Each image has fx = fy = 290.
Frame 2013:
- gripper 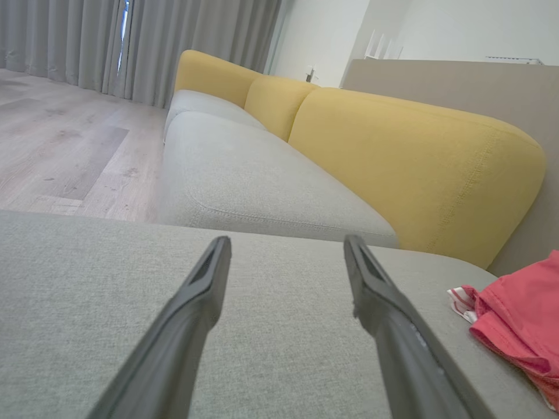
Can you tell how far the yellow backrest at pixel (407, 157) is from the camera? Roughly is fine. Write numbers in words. eighty-two centimetres
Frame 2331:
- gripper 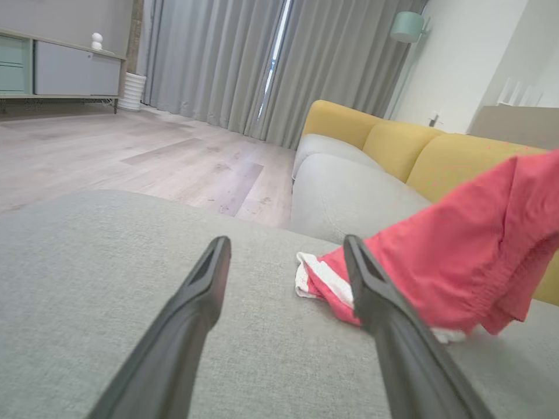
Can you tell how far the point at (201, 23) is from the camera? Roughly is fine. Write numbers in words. three hundred thirty-one centimetres
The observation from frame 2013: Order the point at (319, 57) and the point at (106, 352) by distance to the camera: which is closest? the point at (106, 352)
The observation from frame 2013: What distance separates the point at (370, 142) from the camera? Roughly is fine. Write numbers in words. ninety-eight centimetres
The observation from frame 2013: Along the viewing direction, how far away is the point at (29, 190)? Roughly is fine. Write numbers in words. ninety-eight centimetres
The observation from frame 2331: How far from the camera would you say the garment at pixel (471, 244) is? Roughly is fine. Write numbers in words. twenty-six centimetres
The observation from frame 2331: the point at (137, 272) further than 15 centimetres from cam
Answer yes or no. yes
